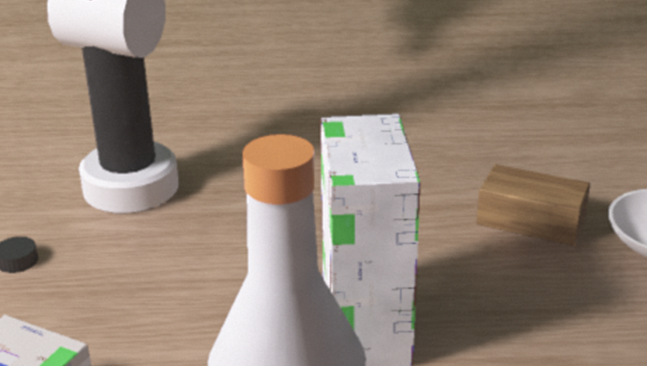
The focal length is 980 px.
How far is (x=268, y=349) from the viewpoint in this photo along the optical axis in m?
0.435

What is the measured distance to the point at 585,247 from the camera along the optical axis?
0.871 meters

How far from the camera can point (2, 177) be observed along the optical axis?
0.990m

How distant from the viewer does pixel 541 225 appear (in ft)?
2.872

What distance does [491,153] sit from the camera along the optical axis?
3.344 ft

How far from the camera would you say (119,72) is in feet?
2.860

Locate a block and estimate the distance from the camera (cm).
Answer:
[532,204], 86.8 cm

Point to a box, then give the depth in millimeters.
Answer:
(372, 232), 672 millimeters

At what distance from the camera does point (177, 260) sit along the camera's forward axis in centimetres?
86.3

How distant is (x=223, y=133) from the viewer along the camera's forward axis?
1.064 meters

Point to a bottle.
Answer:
(287, 359)
